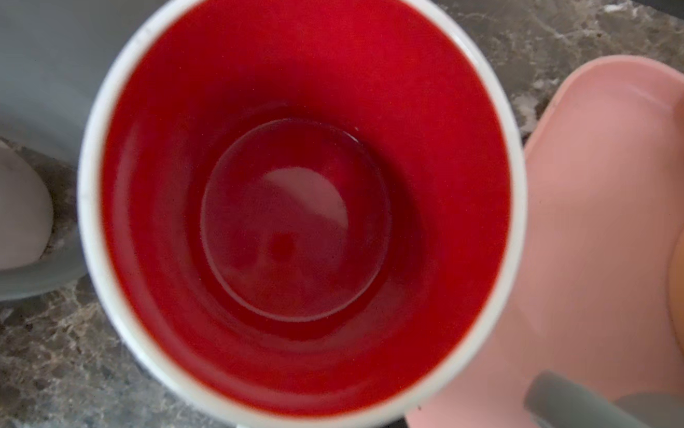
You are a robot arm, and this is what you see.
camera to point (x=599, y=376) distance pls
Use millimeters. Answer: about 136 millimetres
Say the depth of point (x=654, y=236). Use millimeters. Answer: about 144 millimetres
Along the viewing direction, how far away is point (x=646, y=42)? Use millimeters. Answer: about 163 millimetres
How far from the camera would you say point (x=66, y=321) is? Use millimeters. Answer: about 147 millimetres
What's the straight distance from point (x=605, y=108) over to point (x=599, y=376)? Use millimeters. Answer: about 105 millimetres
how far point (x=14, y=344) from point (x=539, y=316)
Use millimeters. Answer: about 214 millimetres
